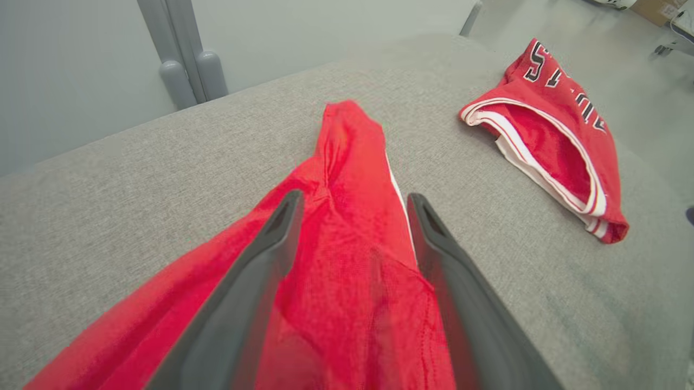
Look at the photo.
Estimate the extra distance from the camera to the jersey at <548, 141> compared with the spot at <270, 260>. I need it in centimetres. Answer in JSON. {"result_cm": 19.0}
Estimate the extra distance from the camera to the spot at <270, 43> compared with the spot at <506, 221>. I need it in centimetres. Answer in JSON. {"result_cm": 31.3}
Estimate the extra distance from the camera to the spot at <454, 146> compared with the spot at <129, 228>. I need it in centimetres. Answer in JSON. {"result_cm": 9.8}
Estimate the extra distance from the camera to the spot at <502, 182> compared with the spot at <565, 342>. I need it in centimetres. Answer in JSON. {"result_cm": 7.1}
